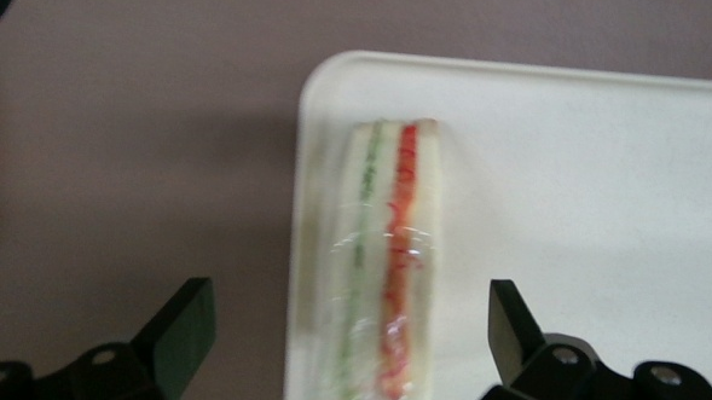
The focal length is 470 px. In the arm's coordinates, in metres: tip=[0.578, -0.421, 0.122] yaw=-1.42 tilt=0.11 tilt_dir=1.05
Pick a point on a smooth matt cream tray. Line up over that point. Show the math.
Smooth matt cream tray: at (605, 202)
Spot straight below the gripper: (375, 234)
Error right in the image ≈ 0.128 m
Error up in the image ≈ 0.002 m
Image right, in the arm's axes = (cos(yaw), sin(yaw)) = (cos(-1.42), sin(-1.42)) = (0.150, -0.989)
Image up, in the arm's axes = (-sin(yaw), cos(yaw)) = (0.989, 0.150)
Move = error right × image right + error up × image up = 0.128 × (0.150, -0.989) + 0.002 × (0.989, 0.150) = (0.021, -0.126) m
Target = tip + move = (0.578, -0.421) + (0.021, -0.126) = (0.599, -0.547) m
Length of the move = √(0.021² + (-0.126)²) = 0.128 m
Lined up before the move (within 0.02 m)? 0.128 ≥ 0.02, so no
